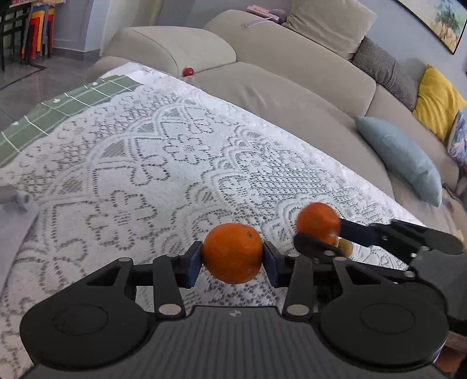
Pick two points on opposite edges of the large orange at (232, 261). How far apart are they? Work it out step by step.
Physical size: about 4.1 cm
Edge pixels: (232, 223), (232, 284)
Apparent size = 284 - 223 = 61 px
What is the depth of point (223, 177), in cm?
27.0
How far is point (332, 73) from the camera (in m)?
0.926
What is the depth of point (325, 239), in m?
0.175
